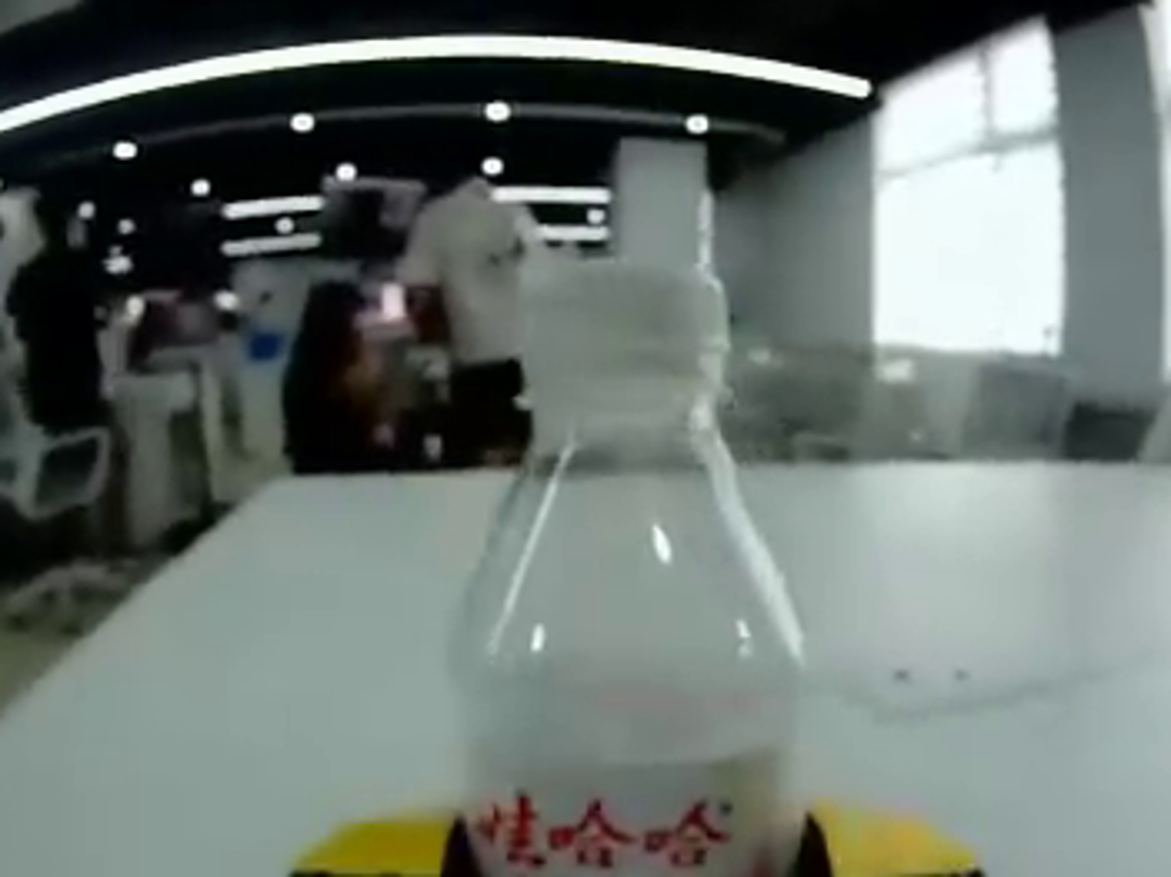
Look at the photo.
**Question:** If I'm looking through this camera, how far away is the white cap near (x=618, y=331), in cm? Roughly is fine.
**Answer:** approximately 9 centimeters

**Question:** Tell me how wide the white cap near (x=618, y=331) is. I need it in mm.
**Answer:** approximately 19 millimeters

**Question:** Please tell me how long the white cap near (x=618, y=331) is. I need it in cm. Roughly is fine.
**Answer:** approximately 3 centimeters

